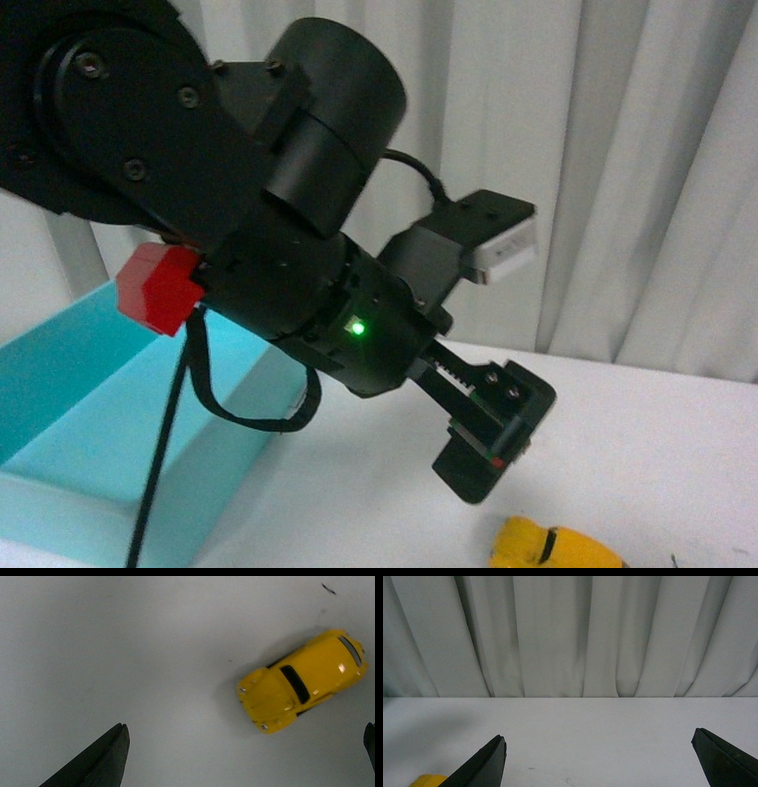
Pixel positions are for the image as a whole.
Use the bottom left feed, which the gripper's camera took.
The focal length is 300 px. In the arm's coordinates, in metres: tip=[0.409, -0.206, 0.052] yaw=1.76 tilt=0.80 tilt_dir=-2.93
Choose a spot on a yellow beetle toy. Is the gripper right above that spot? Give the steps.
Yellow beetle toy: pixel (303, 681)
Going straight down, the gripper lands at: (227, 737)
Offset right in the image ≈ 0.049 m
Offset up in the image ≈ 0.036 m
Image right, in the arm's axes = (cos(yaw), sin(yaw)) = (cos(1.76), sin(1.76)) = (-0.188, 0.982)
Image up, in the arm's axes = (-sin(yaw), cos(yaw)) = (-0.982, -0.188)
Move = offset right * image right + offset up * image up = 0.049 * (-0.188, 0.982) + 0.036 * (-0.982, -0.188) = (-0.045, 0.041) m
Goal = tip + move = (0.409, -0.206) + (-0.045, 0.041) = (0.364, -0.165) m
Length of the move = sqrt((-0.045)^2 + 0.041^2) = 0.061 m
Lined up (within 0.02 m)? 0.061 >= 0.02, so no
